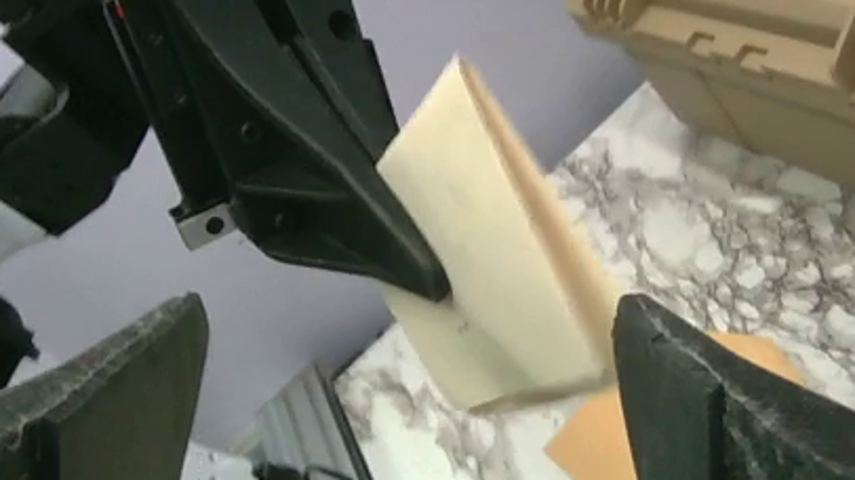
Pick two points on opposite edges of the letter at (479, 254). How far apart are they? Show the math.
True size: about 7.0 cm
Opposite edges: (403, 127), (563, 394)
Apparent size = sqrt((563 - 403)^2 + (394 - 127)^2) = 311 px
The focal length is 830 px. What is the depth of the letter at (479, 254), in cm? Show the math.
Distance from the camera = focal length * true size / apparent size = 830 * 7.0 / 311 = 18.7 cm
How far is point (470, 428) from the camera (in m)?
0.732
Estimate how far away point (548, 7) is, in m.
0.879
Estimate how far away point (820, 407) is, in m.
0.092
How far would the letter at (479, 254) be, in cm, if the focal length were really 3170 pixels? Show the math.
Distance from the camera = focal length * true size / apparent size = 3170 * 7.0 / 311 = 71.4 cm
